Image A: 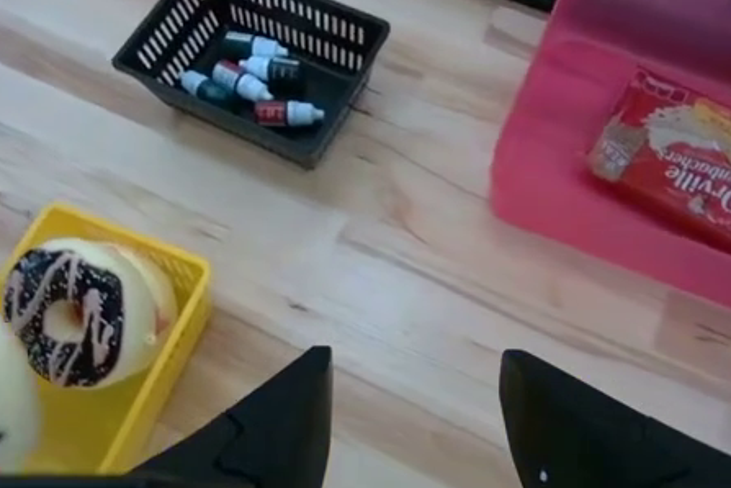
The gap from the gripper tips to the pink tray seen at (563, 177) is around 12.1 inches.
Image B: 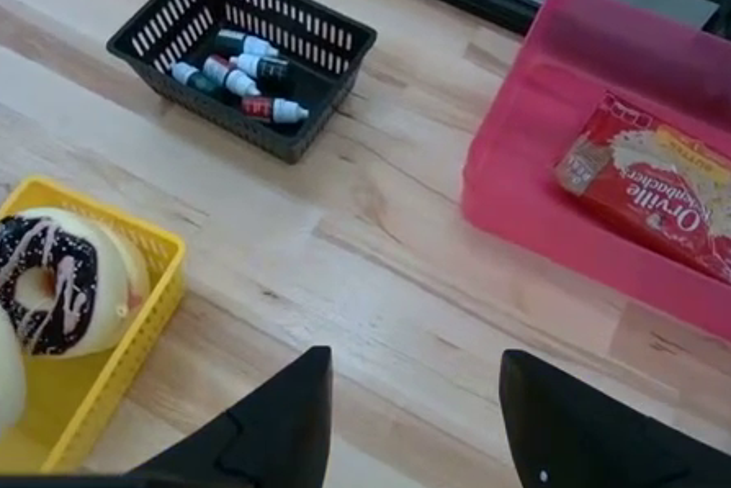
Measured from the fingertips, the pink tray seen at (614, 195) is 12.6 inches away.
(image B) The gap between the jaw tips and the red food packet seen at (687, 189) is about 14.0 inches.
